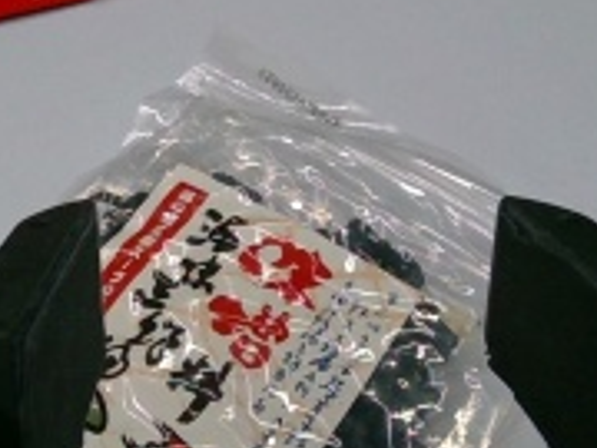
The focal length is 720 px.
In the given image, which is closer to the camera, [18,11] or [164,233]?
[164,233]

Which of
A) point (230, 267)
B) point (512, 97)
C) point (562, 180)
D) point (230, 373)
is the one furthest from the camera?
point (512, 97)

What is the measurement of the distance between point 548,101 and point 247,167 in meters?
0.143

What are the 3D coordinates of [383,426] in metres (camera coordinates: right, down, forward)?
(0.024, 0.059, 0.215)

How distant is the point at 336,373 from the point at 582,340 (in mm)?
144

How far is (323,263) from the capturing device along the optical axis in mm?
245

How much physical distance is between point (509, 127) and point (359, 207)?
8.7cm

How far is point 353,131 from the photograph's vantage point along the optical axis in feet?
1.011

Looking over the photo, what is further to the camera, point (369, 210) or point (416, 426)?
point (369, 210)

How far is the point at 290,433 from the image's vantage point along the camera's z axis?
0.207 metres

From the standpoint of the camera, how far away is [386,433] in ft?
0.703

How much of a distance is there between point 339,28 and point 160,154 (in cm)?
12.6

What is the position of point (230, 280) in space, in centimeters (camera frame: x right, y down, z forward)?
(-2.3, 1.8, 23.6)

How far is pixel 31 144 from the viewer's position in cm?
30.3

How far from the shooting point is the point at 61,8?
36.1 cm

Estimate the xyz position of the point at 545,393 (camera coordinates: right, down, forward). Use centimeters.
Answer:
(2.9, 2.0, 9.0)

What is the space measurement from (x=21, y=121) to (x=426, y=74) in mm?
185

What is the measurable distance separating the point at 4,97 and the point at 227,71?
104 mm

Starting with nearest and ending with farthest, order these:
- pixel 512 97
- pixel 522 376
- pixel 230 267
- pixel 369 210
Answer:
1. pixel 522 376
2. pixel 230 267
3. pixel 369 210
4. pixel 512 97

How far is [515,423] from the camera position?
23.6 centimetres

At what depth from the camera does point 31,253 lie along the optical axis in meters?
0.082

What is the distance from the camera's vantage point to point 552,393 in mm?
88
